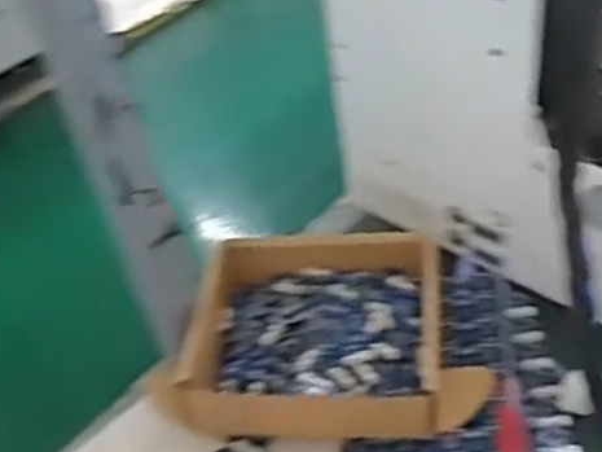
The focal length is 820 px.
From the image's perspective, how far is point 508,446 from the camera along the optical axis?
0.53m

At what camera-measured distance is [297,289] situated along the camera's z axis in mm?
619

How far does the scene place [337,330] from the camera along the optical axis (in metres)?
0.58

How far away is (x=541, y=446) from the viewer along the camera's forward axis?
0.52 meters

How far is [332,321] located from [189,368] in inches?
3.99

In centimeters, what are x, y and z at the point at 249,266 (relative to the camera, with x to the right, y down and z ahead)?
(-3.8, 3.0, 64.2)

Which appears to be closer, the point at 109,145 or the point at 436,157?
the point at 109,145

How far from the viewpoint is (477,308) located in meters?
0.61

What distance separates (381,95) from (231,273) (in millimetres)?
178

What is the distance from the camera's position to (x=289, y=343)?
581mm

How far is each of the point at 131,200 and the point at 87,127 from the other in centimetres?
5.4

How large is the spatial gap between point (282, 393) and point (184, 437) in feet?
0.24

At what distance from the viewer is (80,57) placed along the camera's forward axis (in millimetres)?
451

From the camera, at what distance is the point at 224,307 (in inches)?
25.03

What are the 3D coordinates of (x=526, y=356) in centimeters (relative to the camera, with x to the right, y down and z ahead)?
(15.9, 9.1, 57.0)

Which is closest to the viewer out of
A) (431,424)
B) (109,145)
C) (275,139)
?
(109,145)

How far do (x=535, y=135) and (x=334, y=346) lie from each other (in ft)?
0.65

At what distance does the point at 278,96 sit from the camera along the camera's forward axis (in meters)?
1.24

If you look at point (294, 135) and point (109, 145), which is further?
point (294, 135)

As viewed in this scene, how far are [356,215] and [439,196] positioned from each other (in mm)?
106

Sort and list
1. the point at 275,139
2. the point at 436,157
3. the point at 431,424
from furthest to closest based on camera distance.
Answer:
the point at 275,139 → the point at 436,157 → the point at 431,424

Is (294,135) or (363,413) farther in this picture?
(294,135)

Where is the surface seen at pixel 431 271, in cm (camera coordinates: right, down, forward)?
(9.4, 3.2, 58.1)
